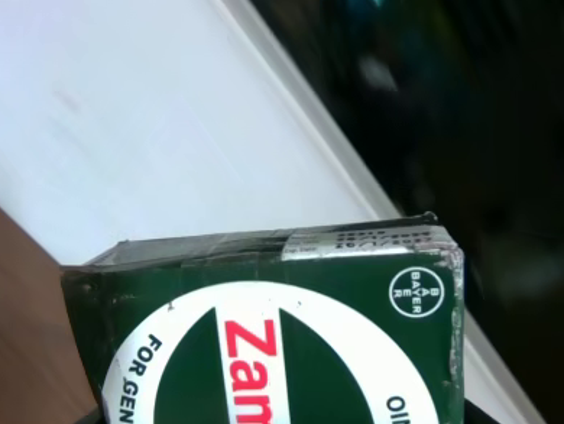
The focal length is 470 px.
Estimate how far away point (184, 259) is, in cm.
7.5
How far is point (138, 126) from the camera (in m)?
0.490
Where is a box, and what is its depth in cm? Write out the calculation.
Location: (271, 339)
Edge pixels: (89, 381), (459, 366)
Apparent size = sqrt((459 - 89)^2 + (381 - 366)^2) = 370 px
True size: about 6.1 cm
Distance = focal length * true size / apparent size = 470 * 6.1 / 370 = 7.7 cm
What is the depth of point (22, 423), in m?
0.456
